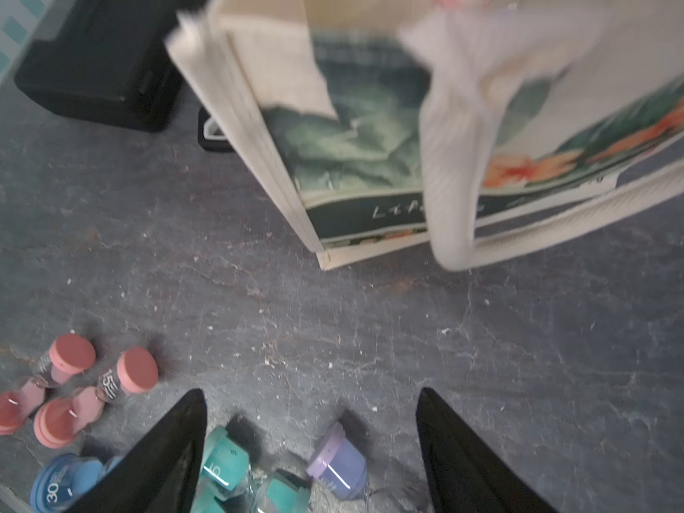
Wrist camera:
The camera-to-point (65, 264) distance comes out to 32 centimeters.
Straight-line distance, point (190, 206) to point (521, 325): 37 centimeters.
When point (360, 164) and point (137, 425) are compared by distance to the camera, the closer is point (360, 164).
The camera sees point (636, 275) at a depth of 29 centimeters.
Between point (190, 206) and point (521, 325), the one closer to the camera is point (521, 325).
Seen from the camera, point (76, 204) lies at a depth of 34 centimeters.
